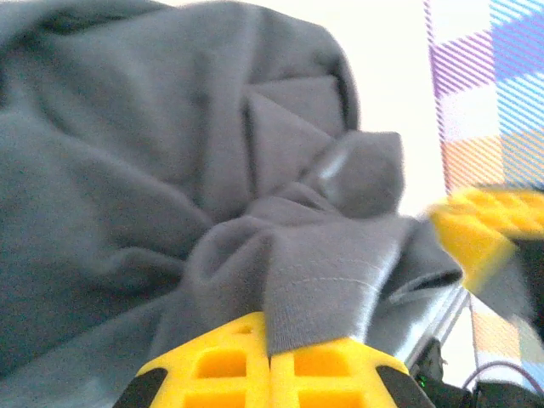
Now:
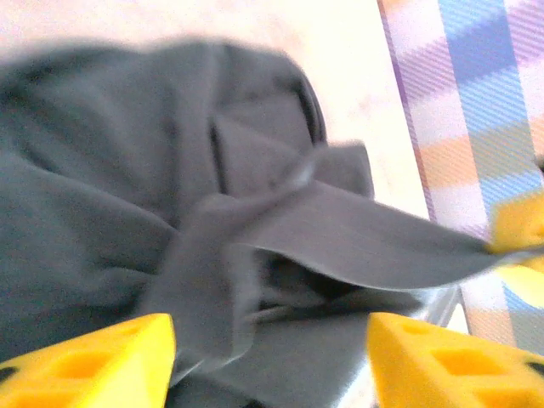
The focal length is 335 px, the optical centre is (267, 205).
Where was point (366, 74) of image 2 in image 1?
[402, 61]
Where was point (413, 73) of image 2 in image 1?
[450, 67]
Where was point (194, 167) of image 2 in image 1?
[223, 145]
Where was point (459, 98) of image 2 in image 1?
[496, 96]
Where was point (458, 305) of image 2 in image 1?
[466, 308]
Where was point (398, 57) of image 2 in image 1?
[436, 48]
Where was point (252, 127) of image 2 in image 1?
[286, 106]
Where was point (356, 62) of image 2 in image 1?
[393, 47]
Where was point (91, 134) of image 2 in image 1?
[114, 97]
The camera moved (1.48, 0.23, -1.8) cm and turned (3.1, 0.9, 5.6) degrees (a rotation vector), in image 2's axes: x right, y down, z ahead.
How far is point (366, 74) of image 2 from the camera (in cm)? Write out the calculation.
Match in image 1: (402, 61)
Lens distortion: small
Without the rotation = (402, 61) rotated by (-3.1, -0.9, -5.6) degrees = (380, 71)
Parallax in x = 380 − 366 = 14 px
Pixels from centre = 380 − 267 = 113 px
Depth = (focal length × move right − pixels from centre × move ahead) / parallax = (335 × 1.48 − 113 × (-1.8)) / 14 = (495.8 − (-203.4)) / 14 = 699.2 / 14 = 49.9 cm
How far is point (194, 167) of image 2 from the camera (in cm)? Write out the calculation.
Match in image 1: (223, 145)
Lens distortion: small
Without the rotation = (223, 145) rotated by (-3.1, -0.9, -5.6) degrees = (213, 168)
Parallax in x = 213 − 194 = 19 px
Pixels from centre = 213 − 267 = -54 px
Depth = (focal length × move right − pixels from centre × move ahead) / parallax = (335 × 1.48 − (-54) × (-1.8)) / 19 = (495.8 − 97.2) / 19 = 398.6 / 19 = 21.0 cm
